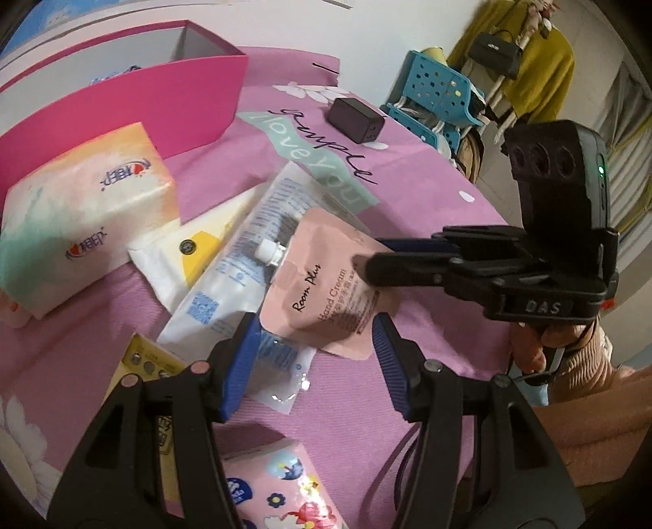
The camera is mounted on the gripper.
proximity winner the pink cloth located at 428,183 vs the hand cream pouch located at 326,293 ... the hand cream pouch
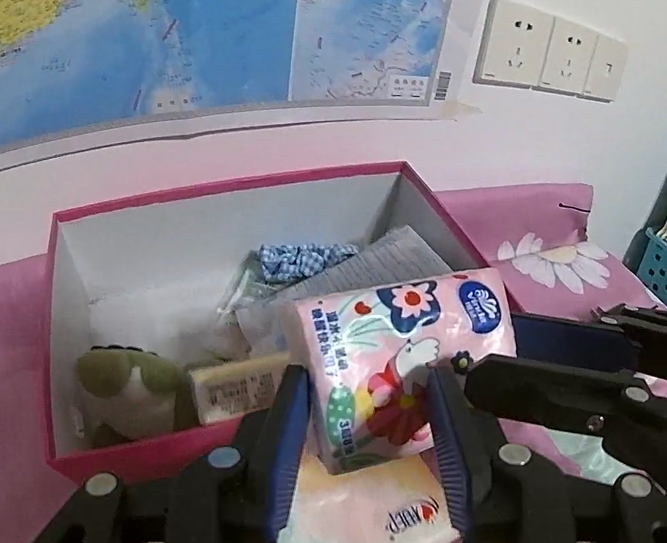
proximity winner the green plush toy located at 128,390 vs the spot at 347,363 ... the spot at 347,363
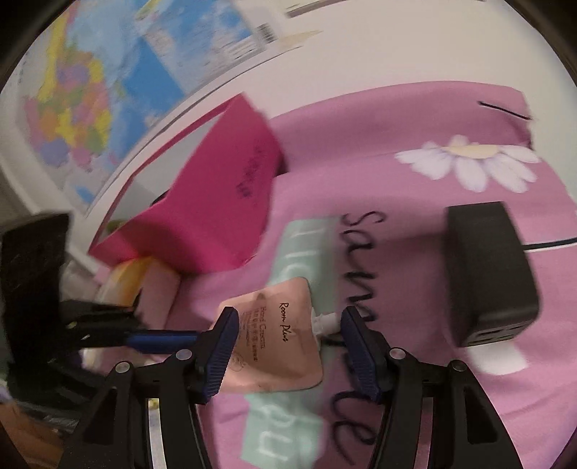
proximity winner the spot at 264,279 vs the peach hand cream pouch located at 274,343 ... the peach hand cream pouch located at 274,343
